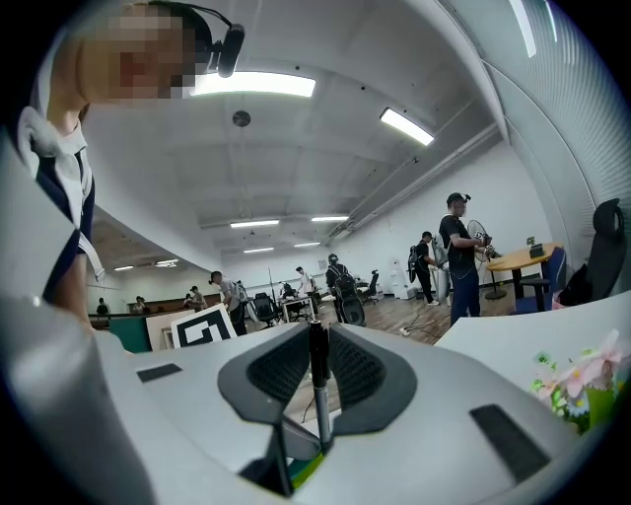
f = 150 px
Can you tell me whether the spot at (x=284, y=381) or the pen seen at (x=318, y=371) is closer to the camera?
The spot at (x=284, y=381)

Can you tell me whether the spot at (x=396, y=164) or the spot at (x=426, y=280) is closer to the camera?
The spot at (x=426, y=280)

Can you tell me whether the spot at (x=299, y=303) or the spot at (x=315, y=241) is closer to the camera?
The spot at (x=299, y=303)

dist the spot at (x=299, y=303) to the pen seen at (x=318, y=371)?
4.58 m

